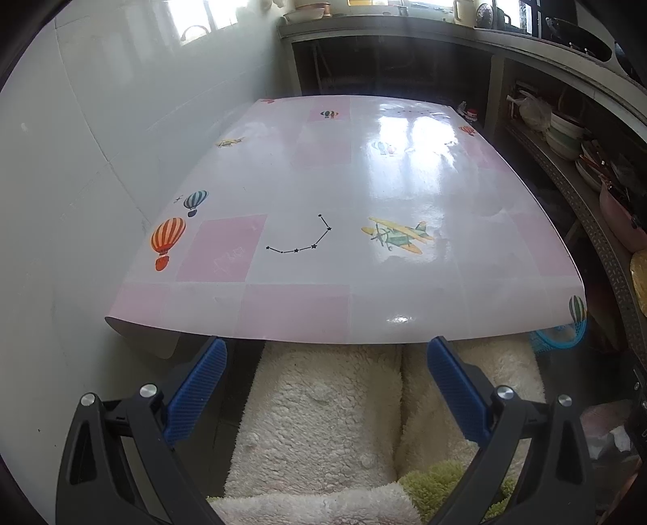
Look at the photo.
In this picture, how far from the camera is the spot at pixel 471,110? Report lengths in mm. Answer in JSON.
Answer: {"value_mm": 835}
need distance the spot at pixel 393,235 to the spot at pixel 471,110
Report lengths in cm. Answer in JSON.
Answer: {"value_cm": 112.4}
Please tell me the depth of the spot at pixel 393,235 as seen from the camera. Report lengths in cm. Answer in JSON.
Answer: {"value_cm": 24.3}
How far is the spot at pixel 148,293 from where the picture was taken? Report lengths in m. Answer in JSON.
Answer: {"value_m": 0.241}
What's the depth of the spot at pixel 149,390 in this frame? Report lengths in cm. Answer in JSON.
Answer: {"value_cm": 6.2}
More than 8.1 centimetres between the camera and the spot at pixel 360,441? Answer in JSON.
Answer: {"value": true}
